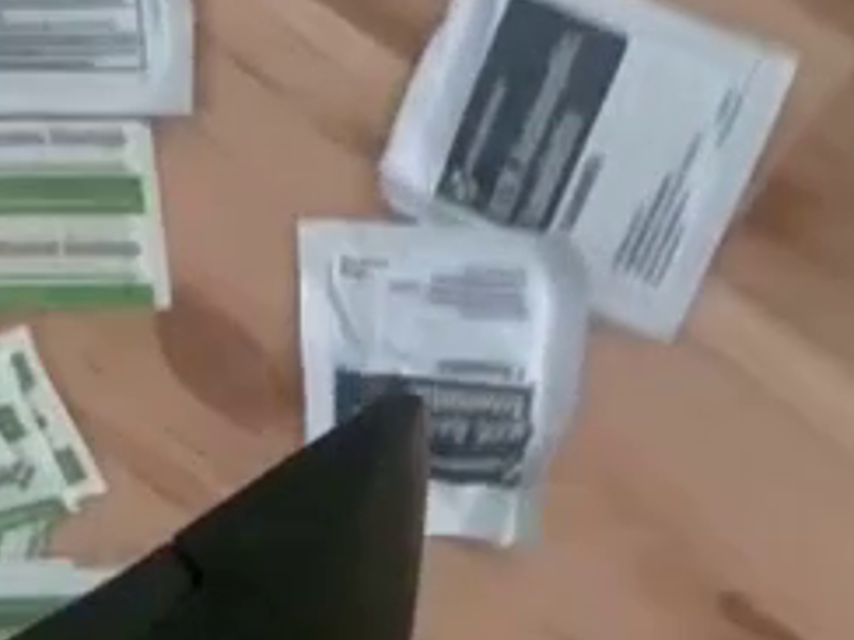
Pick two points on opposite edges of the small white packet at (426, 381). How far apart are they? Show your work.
True span ≈ 4.8 cm
Endpoints: (307, 374), (576, 392)
Apparent span = √((576 - 307)² + (392 - 374)²) = 270 px
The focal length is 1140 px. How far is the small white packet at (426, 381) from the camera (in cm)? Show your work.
Distance = focal length × true span / apparent span = 1140 × 4.8 / 270 = 20.3 cm
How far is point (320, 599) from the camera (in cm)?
7.3
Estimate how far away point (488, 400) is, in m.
0.197
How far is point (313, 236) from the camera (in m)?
0.196
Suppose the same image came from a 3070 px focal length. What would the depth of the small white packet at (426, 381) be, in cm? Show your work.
Distance = focal length × true span / apparent span = 3070 × 4.8 / 270 = 54.6 cm
